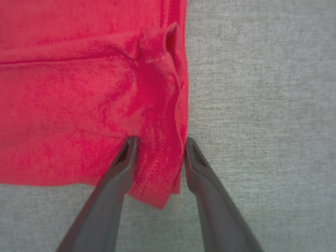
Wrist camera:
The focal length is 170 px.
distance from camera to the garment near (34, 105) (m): 0.090
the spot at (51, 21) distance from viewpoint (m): 0.089
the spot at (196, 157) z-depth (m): 0.086
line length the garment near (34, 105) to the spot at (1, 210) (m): 0.066
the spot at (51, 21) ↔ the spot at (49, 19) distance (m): 0.002
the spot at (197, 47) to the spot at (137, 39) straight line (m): 0.033
